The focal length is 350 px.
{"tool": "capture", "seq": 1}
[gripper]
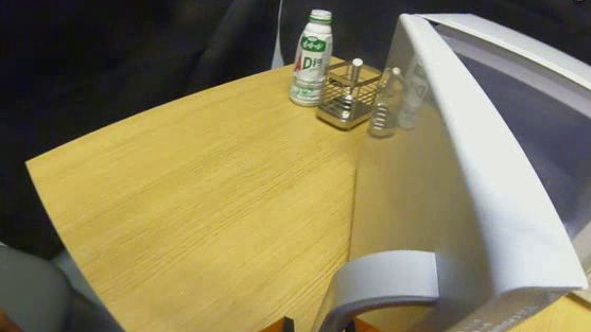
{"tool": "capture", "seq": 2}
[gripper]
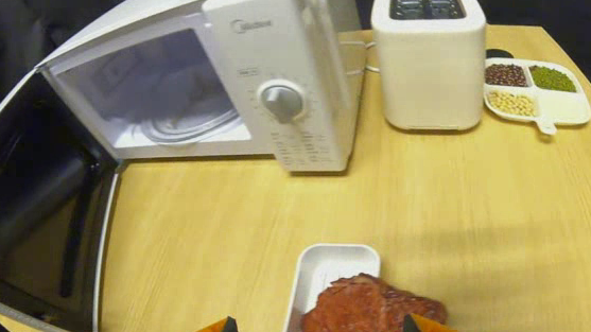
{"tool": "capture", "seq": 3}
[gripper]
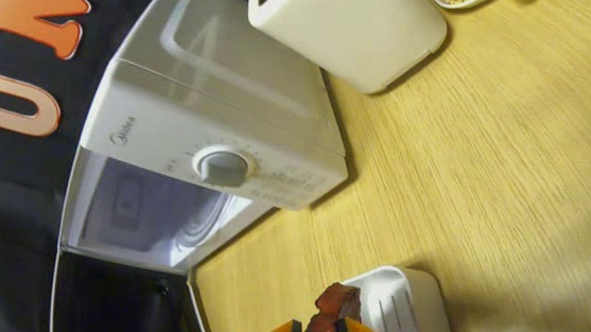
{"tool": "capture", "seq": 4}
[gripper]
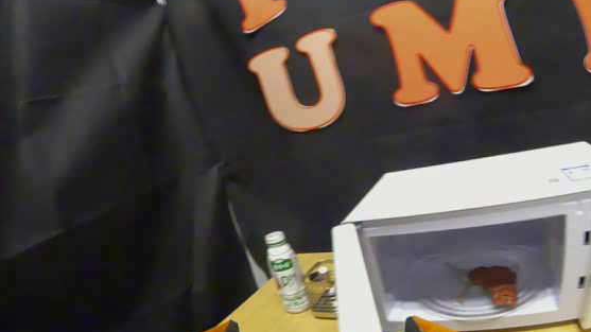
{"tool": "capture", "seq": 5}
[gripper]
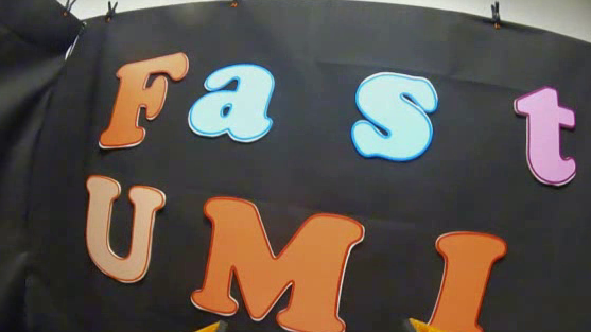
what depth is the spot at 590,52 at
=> Approximately 67.6 cm.
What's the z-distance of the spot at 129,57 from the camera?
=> Approximately 98.2 cm.
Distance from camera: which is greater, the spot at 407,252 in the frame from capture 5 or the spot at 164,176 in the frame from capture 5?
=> The spot at 164,176 in the frame from capture 5.
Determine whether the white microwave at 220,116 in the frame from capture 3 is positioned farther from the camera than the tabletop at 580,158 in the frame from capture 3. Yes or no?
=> Yes.
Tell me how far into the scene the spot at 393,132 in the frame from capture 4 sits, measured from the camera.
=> Approximately 87.6 cm.
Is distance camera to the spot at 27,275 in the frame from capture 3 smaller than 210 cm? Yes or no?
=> Yes.
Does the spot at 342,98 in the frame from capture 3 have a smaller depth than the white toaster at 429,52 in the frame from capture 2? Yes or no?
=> No.
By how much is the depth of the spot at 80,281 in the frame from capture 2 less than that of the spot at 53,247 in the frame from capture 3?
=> 65.9 cm.
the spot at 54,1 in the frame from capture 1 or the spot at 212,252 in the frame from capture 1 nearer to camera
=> The spot at 212,252 in the frame from capture 1.
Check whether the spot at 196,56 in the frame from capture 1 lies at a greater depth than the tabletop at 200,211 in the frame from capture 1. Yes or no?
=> Yes.
